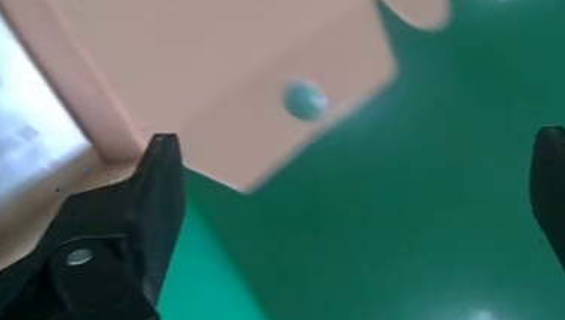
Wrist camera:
[request] Work out how far the surface at (222, 133) is from the camera's viewpoint.
A) 16 centimetres B) 76 centimetres C) 35 centimetres
[reply] C
[request] Work out how far the surface at (463, 228) is from the camera's viewpoint.
A) 94 centimetres B) 301 centimetres C) 169 centimetres D) 53 centimetres
[reply] D
[request] Work out how far the surface at (287, 186) is from the camera's viewpoint.
A) 22 centimetres B) 31 centimetres C) 45 centimetres D) 64 centimetres
[reply] C
